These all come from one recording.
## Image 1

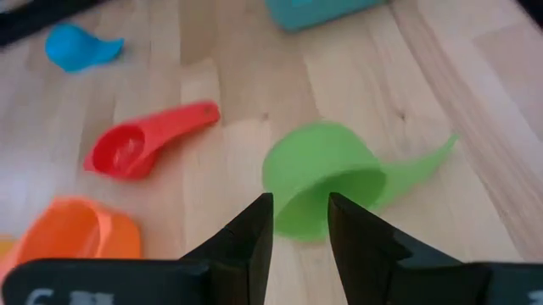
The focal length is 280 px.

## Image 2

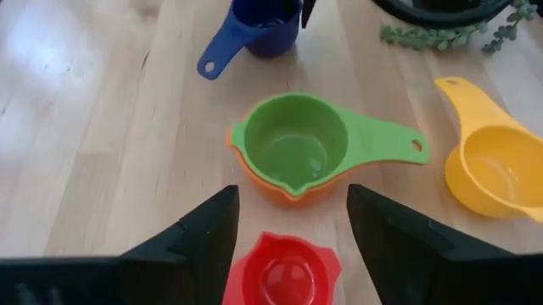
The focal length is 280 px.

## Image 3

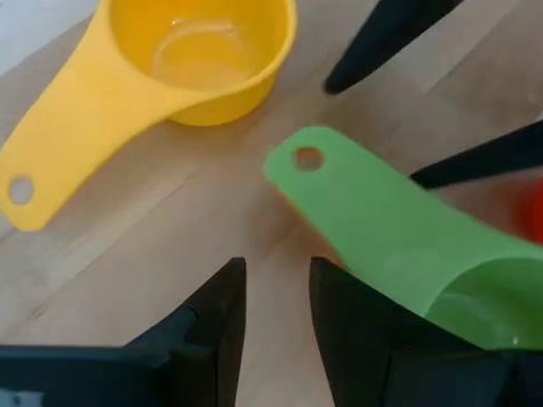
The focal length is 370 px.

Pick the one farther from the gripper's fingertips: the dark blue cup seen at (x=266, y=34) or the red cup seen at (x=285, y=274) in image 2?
the dark blue cup
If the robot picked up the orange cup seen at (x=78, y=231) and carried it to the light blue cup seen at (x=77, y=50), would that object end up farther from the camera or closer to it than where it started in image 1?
farther
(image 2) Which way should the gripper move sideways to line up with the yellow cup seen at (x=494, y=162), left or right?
right
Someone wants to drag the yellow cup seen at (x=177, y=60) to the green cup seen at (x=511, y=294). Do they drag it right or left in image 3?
right
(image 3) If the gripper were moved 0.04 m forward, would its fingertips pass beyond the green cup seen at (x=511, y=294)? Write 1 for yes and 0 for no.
1
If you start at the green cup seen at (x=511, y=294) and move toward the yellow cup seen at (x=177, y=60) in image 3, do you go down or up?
up
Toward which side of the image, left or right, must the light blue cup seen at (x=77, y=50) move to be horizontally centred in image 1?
right
